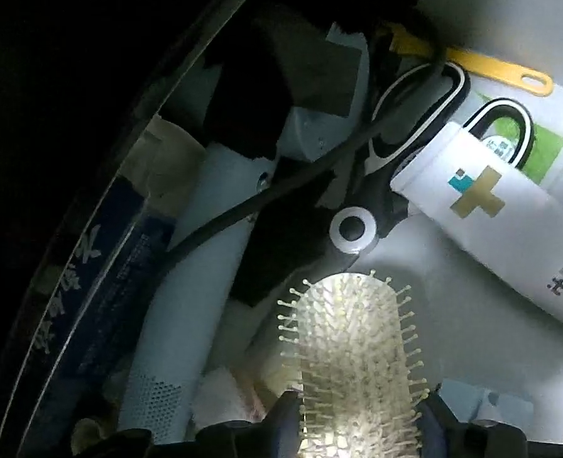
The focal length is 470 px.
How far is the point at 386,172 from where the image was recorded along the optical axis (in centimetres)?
26.1

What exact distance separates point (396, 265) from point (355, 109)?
89 millimetres

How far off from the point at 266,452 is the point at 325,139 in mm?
174

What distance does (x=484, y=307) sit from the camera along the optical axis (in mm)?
224

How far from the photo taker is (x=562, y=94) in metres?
0.234

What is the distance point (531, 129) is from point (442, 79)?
6.6 centimetres

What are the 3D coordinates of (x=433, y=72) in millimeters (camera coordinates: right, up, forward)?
(90, 99, 268)

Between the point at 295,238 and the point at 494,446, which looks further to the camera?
the point at 295,238

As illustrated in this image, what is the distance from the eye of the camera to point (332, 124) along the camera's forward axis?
23.8 cm

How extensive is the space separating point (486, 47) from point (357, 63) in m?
0.084

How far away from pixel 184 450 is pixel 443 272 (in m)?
0.184

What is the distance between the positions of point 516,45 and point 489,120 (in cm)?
4.8

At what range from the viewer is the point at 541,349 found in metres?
0.205

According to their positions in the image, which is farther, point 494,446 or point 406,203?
point 406,203

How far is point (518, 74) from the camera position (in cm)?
24.3

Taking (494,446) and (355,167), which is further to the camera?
(355,167)

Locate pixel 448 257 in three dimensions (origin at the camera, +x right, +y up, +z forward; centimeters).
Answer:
(8.9, -1.4, 24.1)

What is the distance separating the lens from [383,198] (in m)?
0.259

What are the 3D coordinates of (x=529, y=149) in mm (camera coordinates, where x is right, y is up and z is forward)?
(134, 48, 232)

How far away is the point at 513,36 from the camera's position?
0.223 meters

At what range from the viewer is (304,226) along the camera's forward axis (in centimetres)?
26.5
